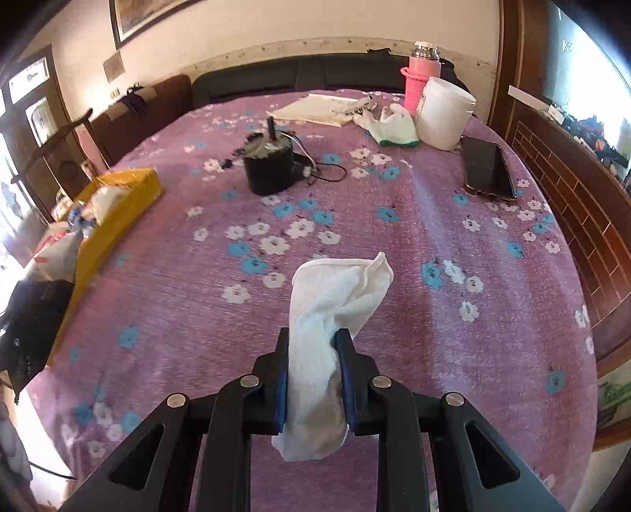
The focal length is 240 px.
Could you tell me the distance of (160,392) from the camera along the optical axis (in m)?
0.140

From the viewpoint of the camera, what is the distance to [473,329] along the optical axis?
153 millimetres

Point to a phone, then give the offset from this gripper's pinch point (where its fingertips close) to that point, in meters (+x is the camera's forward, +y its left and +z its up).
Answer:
(487, 167), offset (0.128, -0.252, 0.187)

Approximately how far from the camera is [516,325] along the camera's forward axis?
0.147m

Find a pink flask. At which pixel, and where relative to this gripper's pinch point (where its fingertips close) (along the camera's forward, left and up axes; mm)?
[422, 79], offset (201, -219, 422)

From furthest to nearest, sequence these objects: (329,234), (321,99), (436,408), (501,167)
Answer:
(321,99), (501,167), (329,234), (436,408)

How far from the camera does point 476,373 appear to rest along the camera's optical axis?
0.434ft

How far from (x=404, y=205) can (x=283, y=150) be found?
0.457ft

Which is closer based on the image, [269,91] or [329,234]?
[329,234]

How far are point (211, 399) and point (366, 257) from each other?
0.533ft

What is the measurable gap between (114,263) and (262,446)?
0.870ft

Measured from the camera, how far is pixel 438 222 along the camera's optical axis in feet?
0.714

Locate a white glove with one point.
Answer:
(394,126)

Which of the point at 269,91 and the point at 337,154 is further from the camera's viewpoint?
the point at 269,91

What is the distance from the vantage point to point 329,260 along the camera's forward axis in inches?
5.43

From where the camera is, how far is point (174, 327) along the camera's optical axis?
17.4cm

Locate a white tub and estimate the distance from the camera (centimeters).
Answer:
(443,114), 26.5 centimeters

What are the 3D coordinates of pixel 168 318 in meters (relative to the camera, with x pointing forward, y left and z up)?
(0.179, 0.122, -0.040)

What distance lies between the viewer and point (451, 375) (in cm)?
13.5

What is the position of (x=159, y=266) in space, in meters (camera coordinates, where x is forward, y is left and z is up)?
(0.215, 0.156, 0.006)

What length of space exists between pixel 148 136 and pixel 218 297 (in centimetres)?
166.6

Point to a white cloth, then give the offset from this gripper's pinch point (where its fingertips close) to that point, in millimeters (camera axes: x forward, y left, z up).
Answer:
[331, 310], offset (-15, -8, 18)
